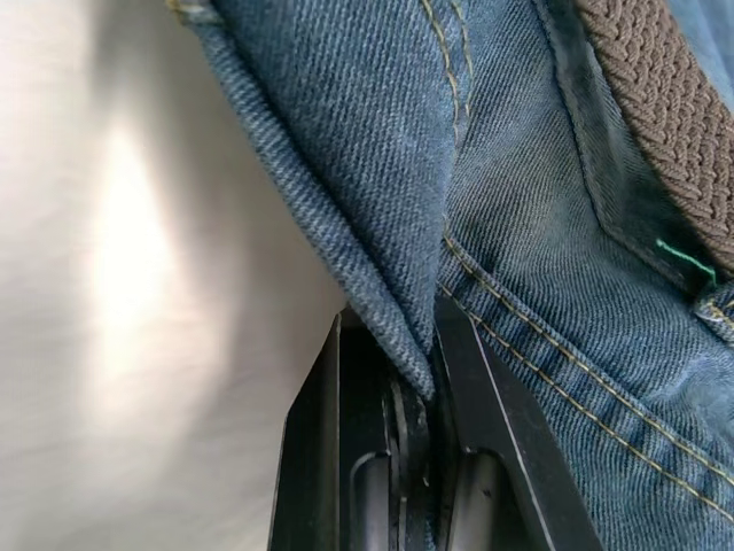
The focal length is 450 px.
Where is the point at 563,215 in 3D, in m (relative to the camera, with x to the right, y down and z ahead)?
(0.048, -0.013, 0.109)

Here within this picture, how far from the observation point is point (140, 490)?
82mm

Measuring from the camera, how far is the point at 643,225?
0.112 metres

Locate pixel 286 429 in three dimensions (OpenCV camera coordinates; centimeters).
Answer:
(-1.1, 2.2, 6.0)

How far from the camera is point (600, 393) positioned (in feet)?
0.310

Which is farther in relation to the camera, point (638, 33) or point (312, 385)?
point (638, 33)

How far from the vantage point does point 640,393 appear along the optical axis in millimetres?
96

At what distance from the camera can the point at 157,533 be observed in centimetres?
8.4

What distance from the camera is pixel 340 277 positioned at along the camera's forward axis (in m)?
0.063

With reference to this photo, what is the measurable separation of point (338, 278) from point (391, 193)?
1.4 centimetres

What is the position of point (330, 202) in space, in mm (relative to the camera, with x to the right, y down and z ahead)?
(-5, -9, 63)

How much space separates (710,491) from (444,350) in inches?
2.99

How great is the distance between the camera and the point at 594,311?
101mm

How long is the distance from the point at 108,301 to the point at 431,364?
0.057m

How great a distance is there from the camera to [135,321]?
0.081 metres

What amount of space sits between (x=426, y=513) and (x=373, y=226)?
43 millimetres

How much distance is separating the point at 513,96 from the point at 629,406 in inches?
2.84

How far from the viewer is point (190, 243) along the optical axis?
0.276 feet

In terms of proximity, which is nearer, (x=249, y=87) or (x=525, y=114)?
(x=249, y=87)

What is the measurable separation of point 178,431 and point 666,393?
103 millimetres

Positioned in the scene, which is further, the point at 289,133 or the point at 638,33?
the point at 638,33
